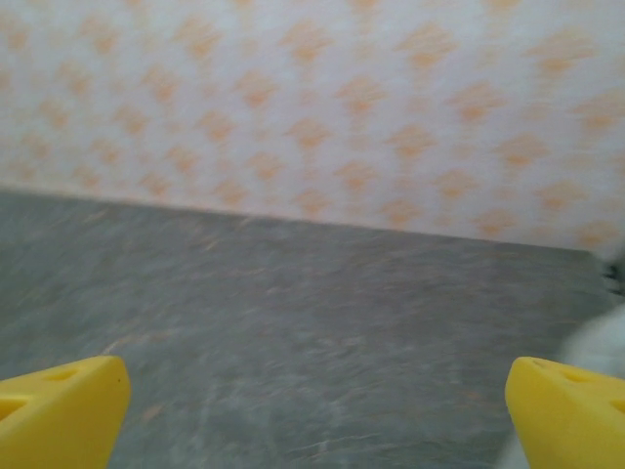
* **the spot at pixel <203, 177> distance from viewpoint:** 64.0 cm
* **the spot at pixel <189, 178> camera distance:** 64.8 cm
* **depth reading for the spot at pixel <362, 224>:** 63.6 cm
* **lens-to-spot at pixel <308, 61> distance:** 47.7 cm
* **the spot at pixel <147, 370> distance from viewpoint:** 46.1 cm
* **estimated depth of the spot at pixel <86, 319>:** 51.7 cm
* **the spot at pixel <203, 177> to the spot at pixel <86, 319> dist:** 27.5 cm
